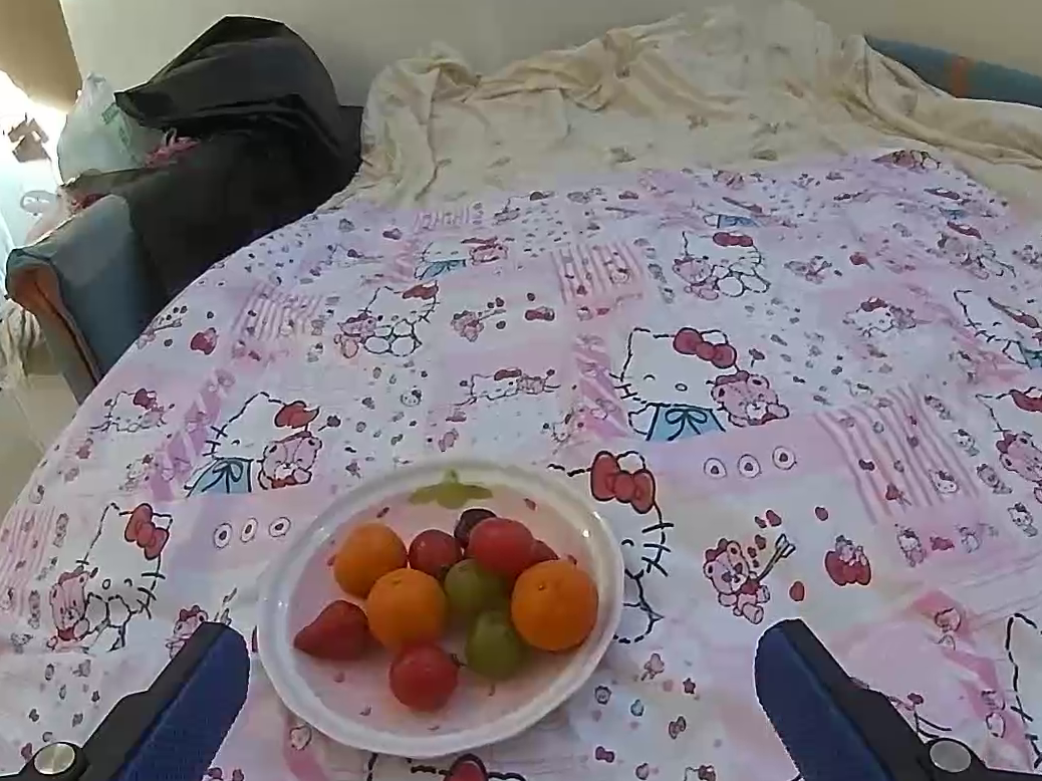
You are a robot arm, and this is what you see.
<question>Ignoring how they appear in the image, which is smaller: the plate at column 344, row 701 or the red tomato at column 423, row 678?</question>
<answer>The red tomato</answer>
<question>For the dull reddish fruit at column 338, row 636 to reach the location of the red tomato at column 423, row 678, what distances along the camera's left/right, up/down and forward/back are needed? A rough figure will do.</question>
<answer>Right 2 in, then down 0 in, then back 1 in</answer>
